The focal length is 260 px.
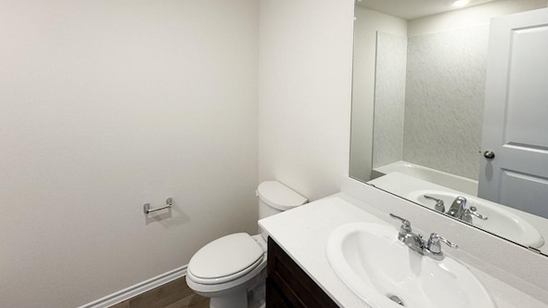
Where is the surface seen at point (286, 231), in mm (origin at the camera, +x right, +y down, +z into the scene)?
(51, 321, 1071)

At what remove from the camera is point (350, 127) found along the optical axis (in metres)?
1.36

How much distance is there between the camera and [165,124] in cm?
176

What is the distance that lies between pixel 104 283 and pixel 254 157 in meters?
1.34

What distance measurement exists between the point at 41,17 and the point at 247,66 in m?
1.19

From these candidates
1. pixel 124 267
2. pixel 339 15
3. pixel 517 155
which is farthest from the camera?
pixel 124 267

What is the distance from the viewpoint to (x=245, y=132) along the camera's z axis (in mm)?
2136

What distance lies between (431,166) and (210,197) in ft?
5.02

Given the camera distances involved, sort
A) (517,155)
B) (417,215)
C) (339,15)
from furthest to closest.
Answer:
1. (339,15)
2. (417,215)
3. (517,155)

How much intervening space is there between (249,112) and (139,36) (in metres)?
0.89

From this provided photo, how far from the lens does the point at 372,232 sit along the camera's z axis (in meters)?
1.04

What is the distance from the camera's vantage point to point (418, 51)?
109cm

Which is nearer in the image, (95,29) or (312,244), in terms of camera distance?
(312,244)

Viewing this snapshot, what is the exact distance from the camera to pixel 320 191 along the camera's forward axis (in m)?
1.62

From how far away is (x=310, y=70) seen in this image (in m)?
1.58

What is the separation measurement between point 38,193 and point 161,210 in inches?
25.8

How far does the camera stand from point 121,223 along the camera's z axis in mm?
1703

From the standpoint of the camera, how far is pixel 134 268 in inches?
70.9

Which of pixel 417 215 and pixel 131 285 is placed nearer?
pixel 417 215

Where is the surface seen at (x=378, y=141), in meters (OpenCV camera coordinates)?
(0.53, -0.06, 1.30)

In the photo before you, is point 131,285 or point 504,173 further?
point 131,285

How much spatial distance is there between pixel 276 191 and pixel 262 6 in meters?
1.40

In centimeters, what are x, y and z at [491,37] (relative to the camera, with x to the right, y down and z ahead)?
(73, -39, 86)
